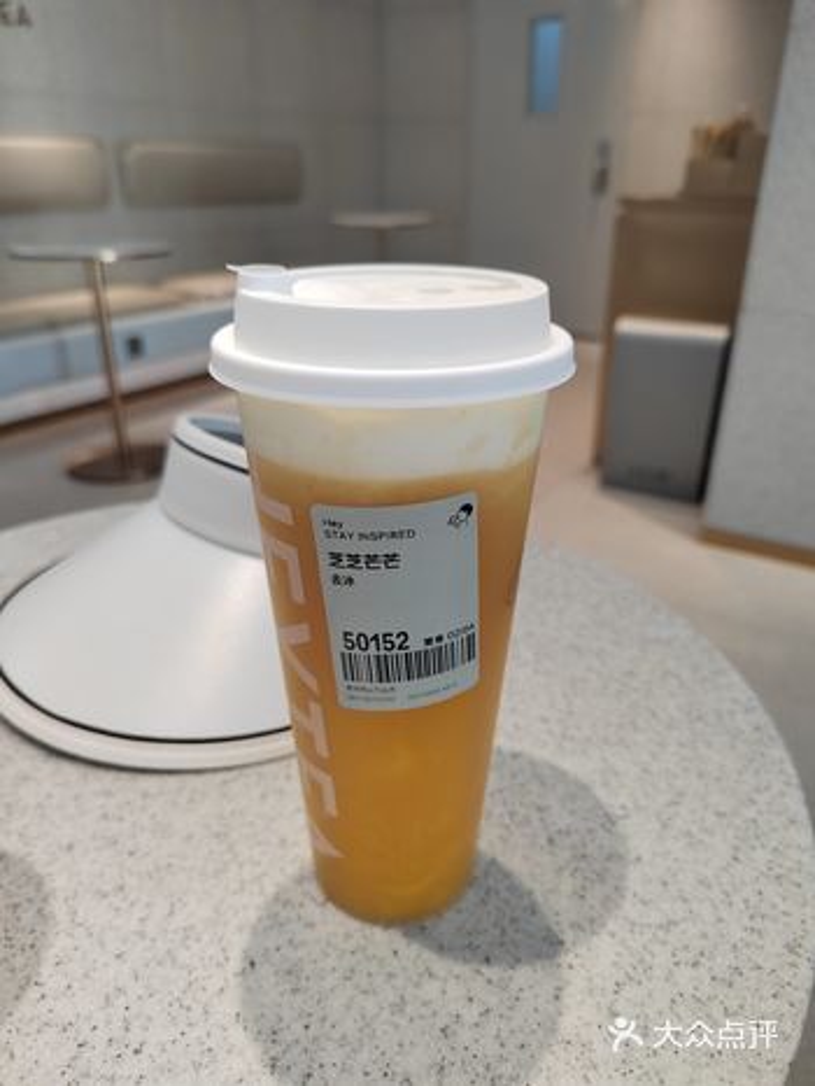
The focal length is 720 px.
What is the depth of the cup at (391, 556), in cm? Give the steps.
Endpoints: (391, 264), (391, 923)
Actual span ~ 20.9 cm
Apparent span = 923 - 264 = 659 px
Depth = focal length * actual span / apparent span = 720 * 20.9 / 659 = 22.8 cm
